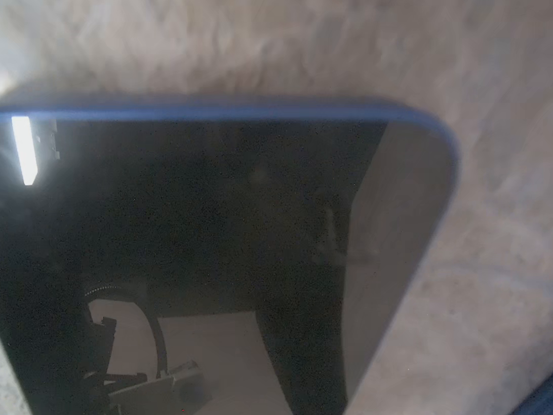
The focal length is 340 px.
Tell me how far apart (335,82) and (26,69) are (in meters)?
0.043

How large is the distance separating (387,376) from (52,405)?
80 millimetres

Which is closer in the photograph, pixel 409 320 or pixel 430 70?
pixel 430 70

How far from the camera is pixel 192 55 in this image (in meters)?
0.046

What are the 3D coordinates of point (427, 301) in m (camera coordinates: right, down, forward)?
(0.030, 0.019, 0.080)

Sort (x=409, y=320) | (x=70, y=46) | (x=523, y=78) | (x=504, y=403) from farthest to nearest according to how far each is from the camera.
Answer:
(x=504, y=403) > (x=409, y=320) > (x=523, y=78) > (x=70, y=46)

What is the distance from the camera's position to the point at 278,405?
0.255ft

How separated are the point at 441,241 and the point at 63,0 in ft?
0.235

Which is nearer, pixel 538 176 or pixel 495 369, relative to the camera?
pixel 538 176

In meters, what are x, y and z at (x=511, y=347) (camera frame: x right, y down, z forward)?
(0.054, 0.032, 0.095)

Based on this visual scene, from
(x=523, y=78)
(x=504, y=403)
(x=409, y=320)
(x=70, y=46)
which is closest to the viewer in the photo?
(x=70, y=46)

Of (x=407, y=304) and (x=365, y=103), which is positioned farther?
(x=407, y=304)

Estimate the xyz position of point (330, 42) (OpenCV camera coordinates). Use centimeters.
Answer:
(0.6, -2.0, 5.1)

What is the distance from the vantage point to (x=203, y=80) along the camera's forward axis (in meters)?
0.048

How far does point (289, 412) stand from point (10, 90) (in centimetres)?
8.2

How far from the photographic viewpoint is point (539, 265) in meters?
0.082

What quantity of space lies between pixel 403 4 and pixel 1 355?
9.0 centimetres

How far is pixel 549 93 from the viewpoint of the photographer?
6.4cm

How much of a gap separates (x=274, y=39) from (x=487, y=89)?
33 mm

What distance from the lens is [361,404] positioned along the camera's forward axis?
94mm

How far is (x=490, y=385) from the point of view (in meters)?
0.102

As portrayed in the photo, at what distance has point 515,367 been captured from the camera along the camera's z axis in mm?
100

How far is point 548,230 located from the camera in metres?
0.078
